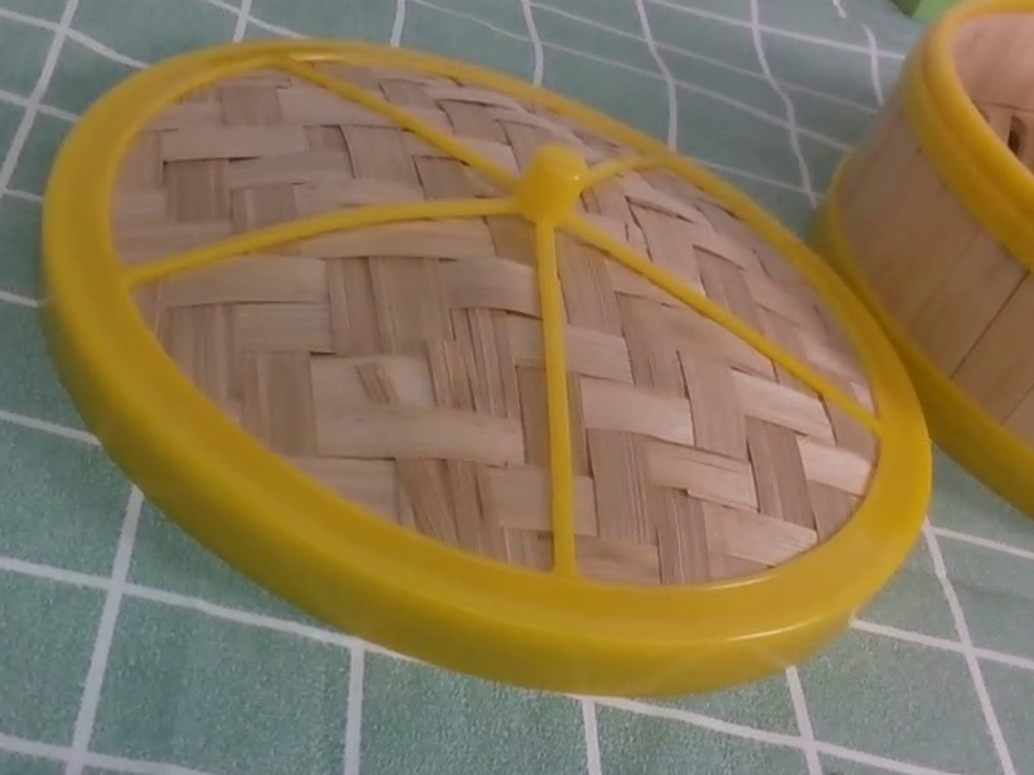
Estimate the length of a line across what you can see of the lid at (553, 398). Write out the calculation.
True size ≈ 20.6 cm
Opposite edges: (42, 228), (920, 521)
Size in the image = √((920 - 42)² + (521 - 228)²) = 926 px
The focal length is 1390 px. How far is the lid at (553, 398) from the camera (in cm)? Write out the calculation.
Distance = focal length · true size / size in the image = 1390 · 20.6 / 926 = 30.9 cm
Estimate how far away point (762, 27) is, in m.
0.544
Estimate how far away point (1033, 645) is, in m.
0.325
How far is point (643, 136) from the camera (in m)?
0.416
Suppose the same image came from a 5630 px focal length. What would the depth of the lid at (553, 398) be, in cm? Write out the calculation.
Distance = focal length · true size / size in the image = 5630 · 20.6 / 926 = 125.2 cm
